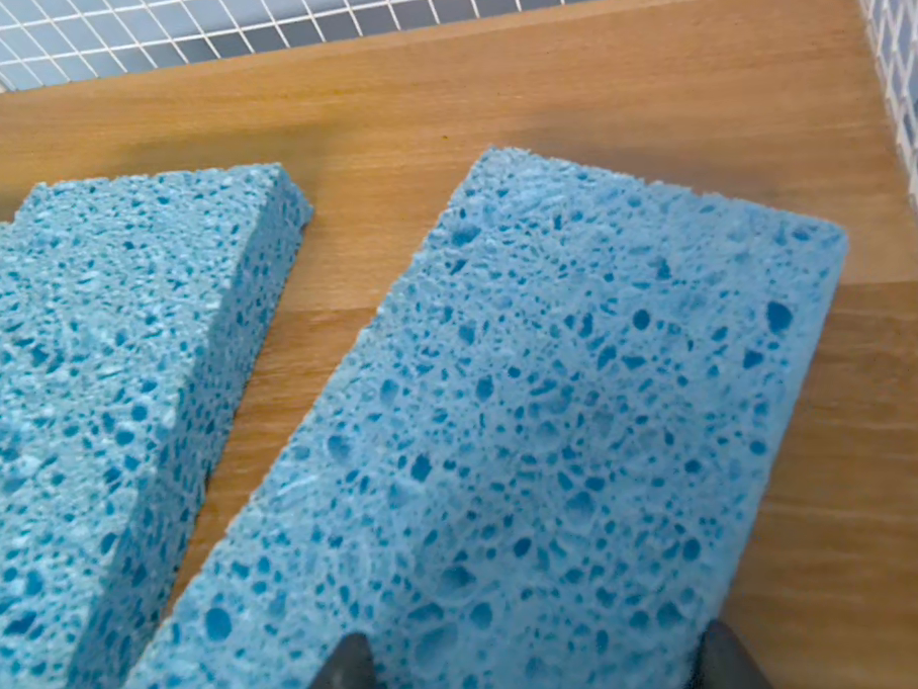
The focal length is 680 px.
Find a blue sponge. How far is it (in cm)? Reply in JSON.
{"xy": [506, 504], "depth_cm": 10.4}
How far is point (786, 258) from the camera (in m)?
0.12
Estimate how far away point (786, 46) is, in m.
0.17
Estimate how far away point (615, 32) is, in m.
0.19
